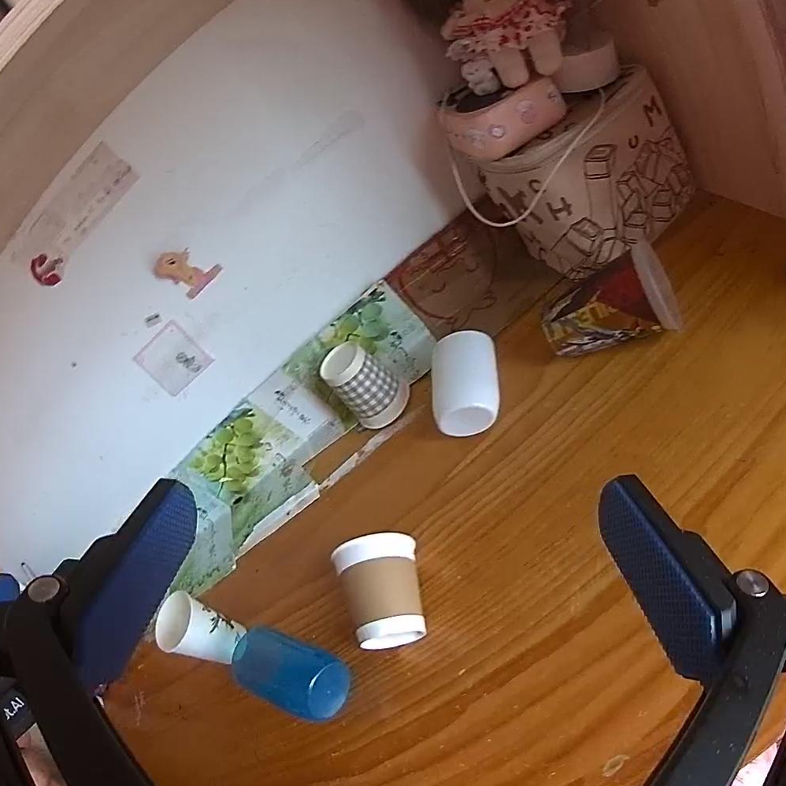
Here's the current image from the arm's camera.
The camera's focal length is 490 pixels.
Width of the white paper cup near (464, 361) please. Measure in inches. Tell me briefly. Just about 2.4 inches.
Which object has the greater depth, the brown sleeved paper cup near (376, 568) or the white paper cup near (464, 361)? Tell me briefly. Looks like the white paper cup.
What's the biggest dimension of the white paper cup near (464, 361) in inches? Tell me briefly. Probably 3.9 inches.
